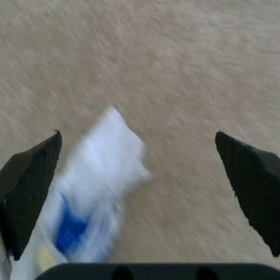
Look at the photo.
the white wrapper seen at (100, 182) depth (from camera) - 23.3 centimeters
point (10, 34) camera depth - 29.3 centimeters
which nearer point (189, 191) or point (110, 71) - Point (189, 191)
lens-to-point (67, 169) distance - 23.6 centimeters
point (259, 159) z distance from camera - 9.3 centimeters
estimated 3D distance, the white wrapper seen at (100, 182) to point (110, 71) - 13.1 centimeters
